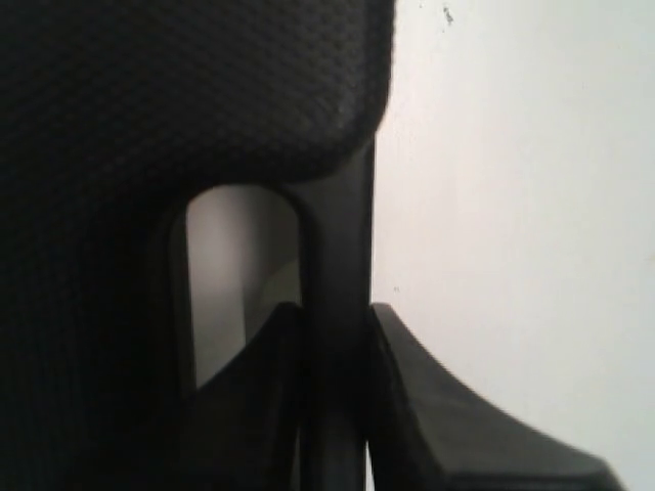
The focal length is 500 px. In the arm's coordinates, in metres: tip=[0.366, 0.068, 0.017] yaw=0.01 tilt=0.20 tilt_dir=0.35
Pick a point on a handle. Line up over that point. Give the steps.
Handle: pixel (333, 257)
Going straight down, the gripper lands at: (333, 366)
Error right in the picture ~ -0.004 m
Error up in the picture ~ 0.032 m
Picture right, in the arm's axes = (cos(yaw), sin(yaw)) = (cos(0.01), sin(0.01)) = (1.000, 0.010)
Picture up, in the arm's axes = (-sin(yaw), cos(yaw)) = (-0.010, 1.000)
Move = error right * picture right + error up * picture up = -0.004 * (1.000, 0.010) + 0.032 * (-0.010, 1.000) = (-0.004, 0.032) m
Goal = tip + move = (0.366, 0.068) + (-0.004, 0.032) = (0.362, 0.100) m
Length of the move = sqrt((-0.004)**2 + 0.032**2) = 0.032 m
Lined up before the move (within 0.02 m)? 0.032 >= 0.02, so no
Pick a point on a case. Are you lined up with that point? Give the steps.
Case: pixel (155, 102)
Going straight down, the gripper lands at: (333, 366)
Error right in the picture ~ -0.033 m
Error up in the picture ~ 0.061 m
Picture right, in the arm's axes = (cos(yaw), sin(yaw)) = (cos(0.01), sin(0.01)) = (1.000, 0.010)
Picture up, in the arm's axes = (-sin(yaw), cos(yaw)) = (-0.010, 1.000)
Move = error right * picture right + error up * picture up = -0.033 * (1.000, 0.010) + 0.061 * (-0.010, 1.000) = (-0.034, 0.061) m
Goal = tip + move = (0.366, 0.068) + (-0.034, 0.061) = (0.332, 0.129) m
Length of the move = sqrt((-0.034)**2 + 0.061**2) = 0.070 m
Lined up (within 0.02 m)? 0.070 >= 0.02, so no
